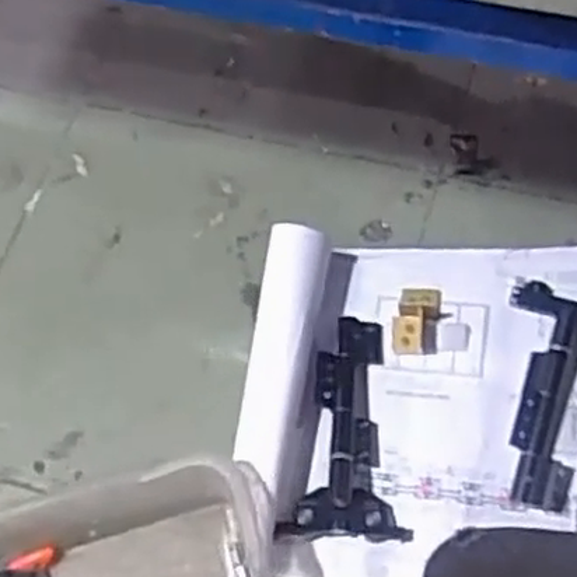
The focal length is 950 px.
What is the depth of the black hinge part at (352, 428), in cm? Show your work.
Edges: (353, 317), (343, 536)
Actual span ≈ 19.4 cm
Span in pixels = √((353 − 343)² + (536 − 317)²) = 219 px
Distance = focal length × actual span ÷ span in pixels = 950 × 19.4 ÷ 219 = 84.2 cm
